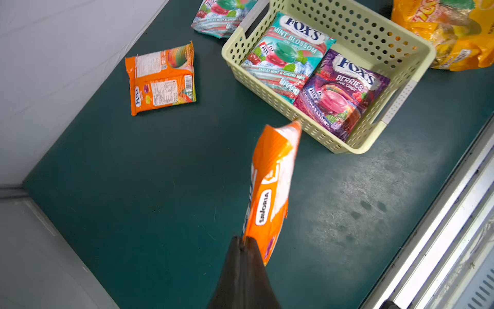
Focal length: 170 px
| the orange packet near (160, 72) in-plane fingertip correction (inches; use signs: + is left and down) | [6.9, -2.3] |
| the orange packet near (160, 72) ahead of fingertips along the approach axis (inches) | 13.0 |
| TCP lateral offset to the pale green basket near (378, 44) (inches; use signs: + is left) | -9.9 |
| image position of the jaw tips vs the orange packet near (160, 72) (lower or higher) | lower |
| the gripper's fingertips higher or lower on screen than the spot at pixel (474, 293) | higher |
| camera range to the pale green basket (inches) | 12.7 |
